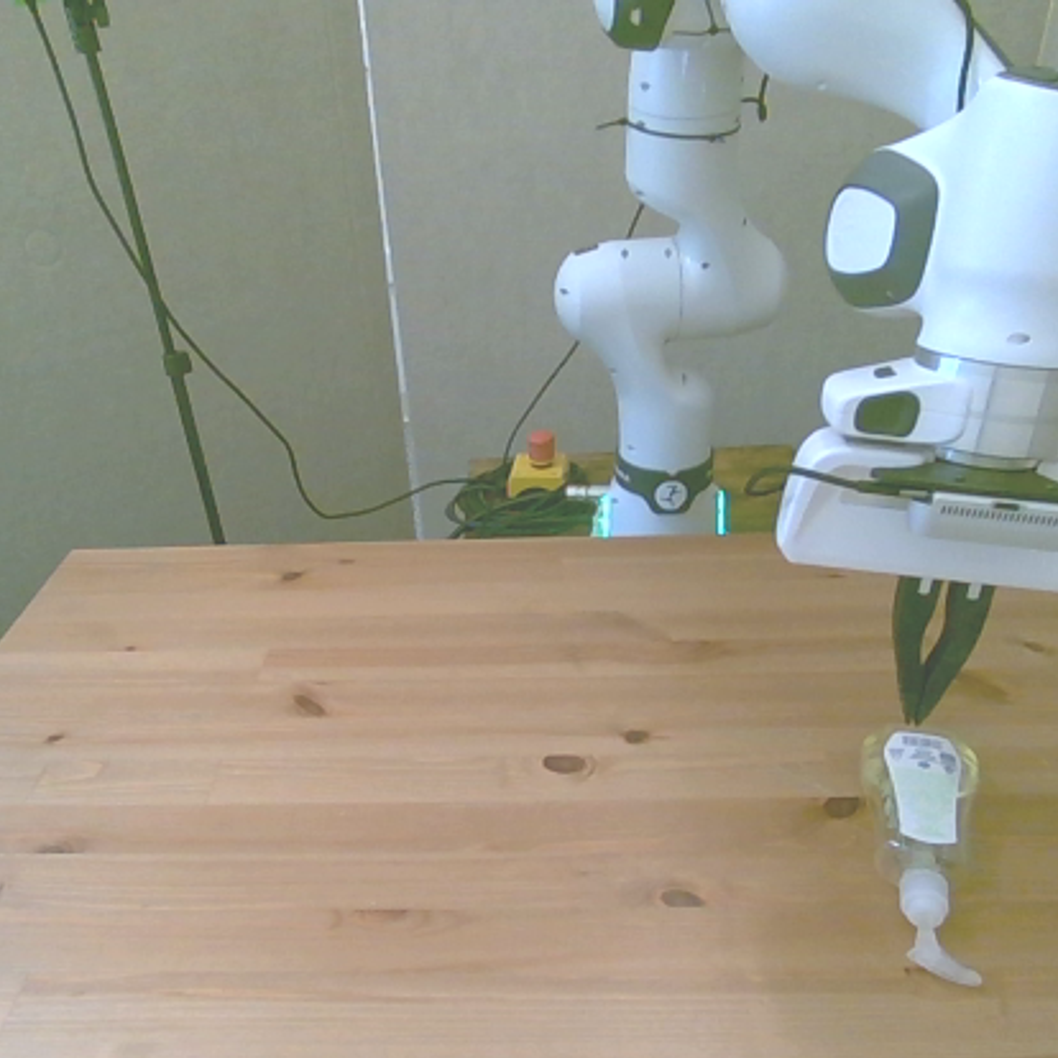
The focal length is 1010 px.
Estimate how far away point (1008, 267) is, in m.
0.479
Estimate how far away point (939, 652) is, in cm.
59.2
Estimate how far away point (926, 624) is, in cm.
58.7
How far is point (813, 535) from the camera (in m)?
0.569
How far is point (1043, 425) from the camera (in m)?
0.503
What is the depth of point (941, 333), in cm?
51.5
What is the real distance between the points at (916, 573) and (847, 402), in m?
0.115
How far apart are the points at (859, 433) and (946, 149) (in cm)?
14.6
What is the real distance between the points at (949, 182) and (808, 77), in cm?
23.1
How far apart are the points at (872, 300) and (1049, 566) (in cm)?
17.5
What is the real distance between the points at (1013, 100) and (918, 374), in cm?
12.9
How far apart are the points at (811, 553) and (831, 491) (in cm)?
3.7
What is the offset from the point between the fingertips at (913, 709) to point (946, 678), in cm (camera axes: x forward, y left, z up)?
-2.3, -1.0, 2.0
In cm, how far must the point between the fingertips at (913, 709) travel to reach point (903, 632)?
5.6
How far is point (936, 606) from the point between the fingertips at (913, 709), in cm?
7.4
